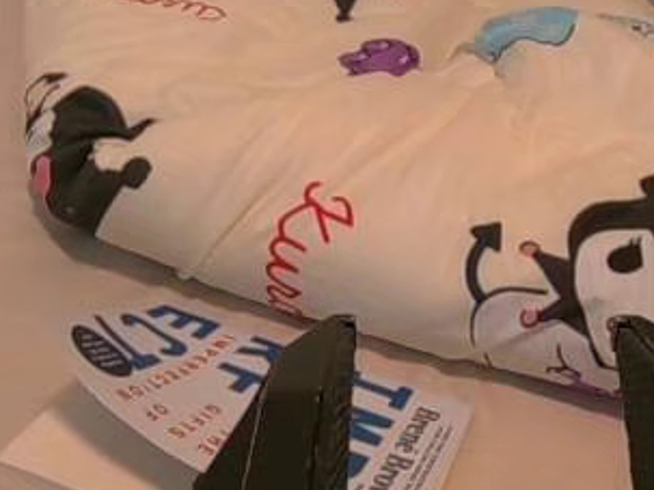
Measured from the camera, the spot at pixel x=428, y=31 is 77.9 cm away.
The 3D distance between the spot at pixel x=229, y=337 and the spot at pixel x=473, y=488 comes to 16.3 cm.
The depth of the spot at pixel x=473, y=488 is 44.3 cm.
Between the spot at pixel x=575, y=132 and the spot at pixel x=389, y=57, the object deeper in the scene is the spot at pixel x=389, y=57.
The z-distance from the camera to the spot at pixel x=229, y=337 is 51.1 cm.
The spot at pixel x=167, y=232 is at a depth of 52.7 cm.
The camera depth at the spot at pixel x=329, y=104 is 55.8 cm.
